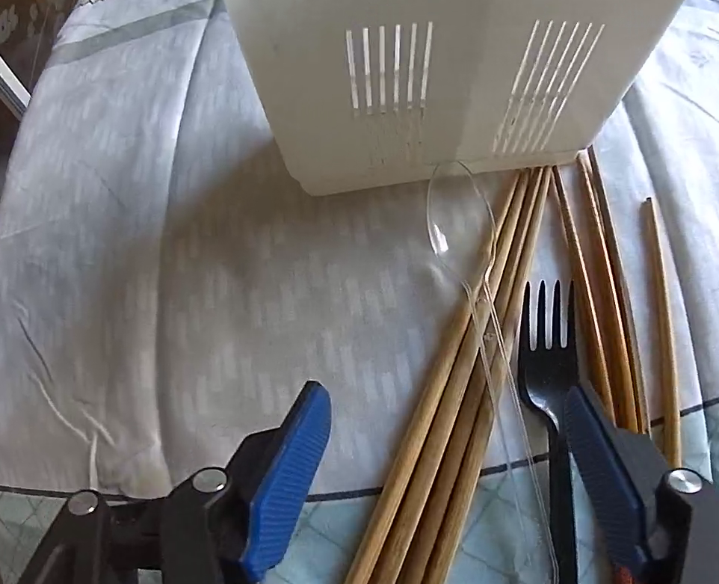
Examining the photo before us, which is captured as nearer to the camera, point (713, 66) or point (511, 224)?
point (511, 224)

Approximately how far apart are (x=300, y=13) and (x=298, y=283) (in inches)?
4.44

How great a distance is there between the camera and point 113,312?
0.642ft

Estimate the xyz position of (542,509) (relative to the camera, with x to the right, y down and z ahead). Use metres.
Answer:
(0.069, 0.087, 0.157)

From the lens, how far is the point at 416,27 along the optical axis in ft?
0.357

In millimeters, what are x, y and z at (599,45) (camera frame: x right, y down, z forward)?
(72, -78, 115)

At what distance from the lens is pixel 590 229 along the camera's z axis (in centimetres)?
18.6

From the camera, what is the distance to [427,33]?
11.1 cm

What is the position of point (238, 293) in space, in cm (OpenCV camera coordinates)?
(-5.2, 0.1, 19.3)

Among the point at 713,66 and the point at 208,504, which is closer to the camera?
the point at 208,504

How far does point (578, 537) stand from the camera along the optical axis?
15.1cm

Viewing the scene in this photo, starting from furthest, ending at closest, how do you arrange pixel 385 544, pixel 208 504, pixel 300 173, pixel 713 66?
pixel 713 66
pixel 300 173
pixel 385 544
pixel 208 504

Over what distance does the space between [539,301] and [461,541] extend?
103 mm

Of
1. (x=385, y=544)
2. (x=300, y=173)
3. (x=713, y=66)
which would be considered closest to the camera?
(x=385, y=544)

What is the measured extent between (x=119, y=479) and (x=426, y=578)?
0.135 m

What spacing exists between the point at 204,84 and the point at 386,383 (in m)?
0.188

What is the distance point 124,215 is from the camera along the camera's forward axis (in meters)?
0.210

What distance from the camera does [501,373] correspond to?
172mm

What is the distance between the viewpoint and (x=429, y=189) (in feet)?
0.652

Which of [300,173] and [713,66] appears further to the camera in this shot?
[713,66]

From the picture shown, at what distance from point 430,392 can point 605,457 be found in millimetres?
93

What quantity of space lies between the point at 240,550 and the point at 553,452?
0.136m

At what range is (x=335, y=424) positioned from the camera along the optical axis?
17.5 cm
